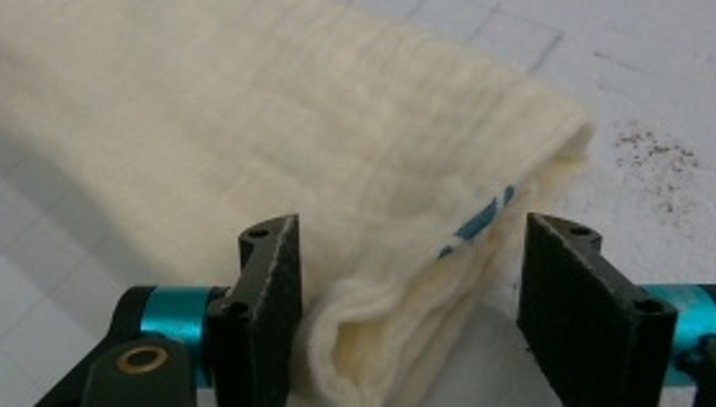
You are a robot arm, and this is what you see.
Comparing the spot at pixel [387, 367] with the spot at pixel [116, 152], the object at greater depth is the spot at pixel [116, 152].
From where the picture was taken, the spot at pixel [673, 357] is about 7 centimeters away.
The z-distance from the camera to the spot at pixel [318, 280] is 10 centimeters.
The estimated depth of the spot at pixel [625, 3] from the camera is 15 centimeters.
